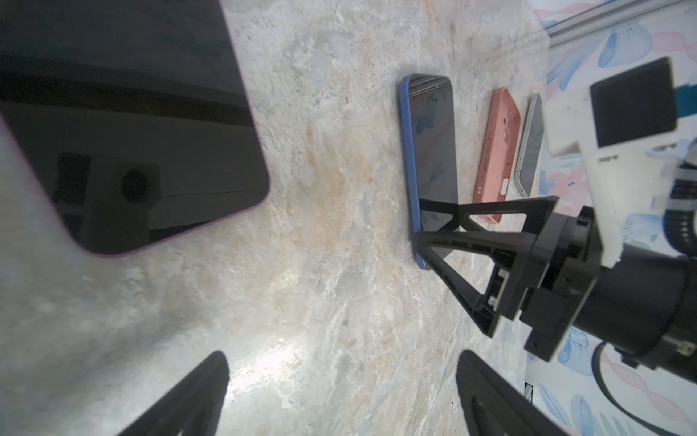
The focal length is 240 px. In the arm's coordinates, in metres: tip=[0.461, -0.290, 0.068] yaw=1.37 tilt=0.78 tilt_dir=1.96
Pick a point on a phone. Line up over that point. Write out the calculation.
Phone: at (424, 91)
Spot straight below the gripper: (279, 317)
Gap right in the picture ≈ 0.118 m
Gap up in the picture ≈ 0.140 m
Picture right, in the arm's axes = (cos(yaw), sin(yaw)) = (cos(1.37), sin(1.37)) = (0.199, 0.980)
Picture up, in the arm's axes = (-sin(yaw), cos(yaw)) = (-0.980, 0.199)
Move = gap right · picture right + gap up · picture up = 0.118 · (0.199, 0.980) + 0.140 · (-0.980, 0.199) = (-0.114, 0.143) m
New position = tip + move = (0.461, -0.290) + (-0.114, 0.143) = (0.347, -0.147) m
Length of the move = √((-0.114)² + 0.143²) = 0.183 m
Lined up to begin with (within 0.02 m)? 0.183 ≥ 0.02, so no
